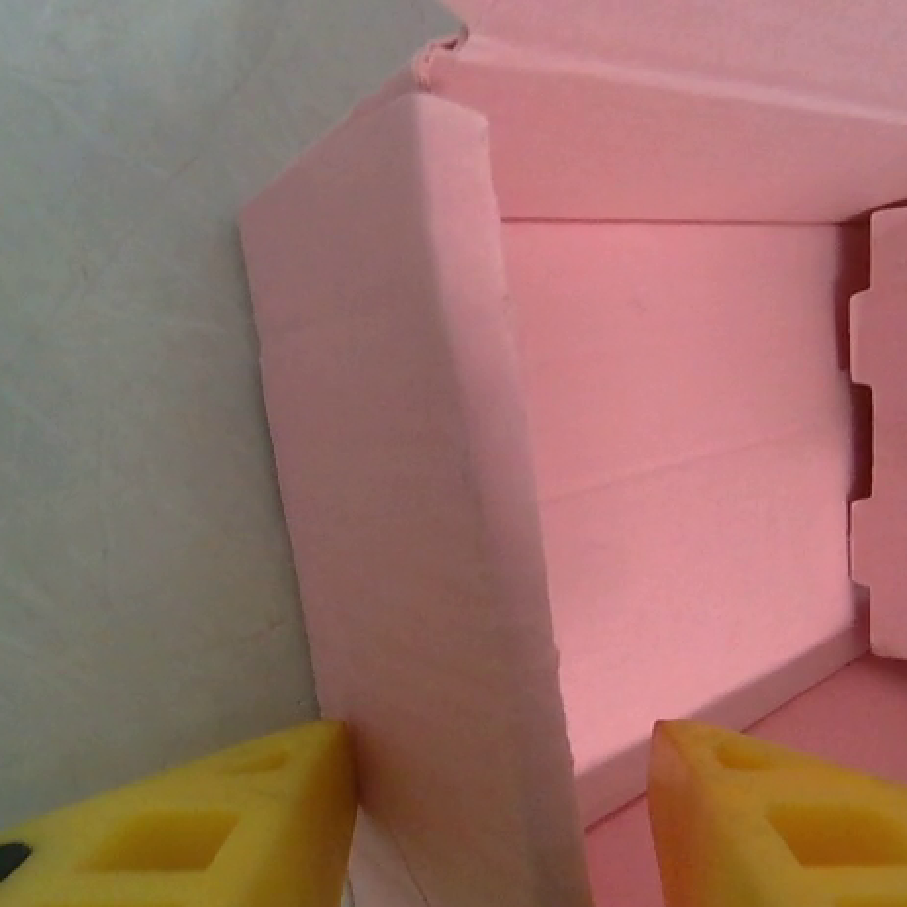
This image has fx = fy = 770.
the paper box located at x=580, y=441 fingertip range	5.2 cm.
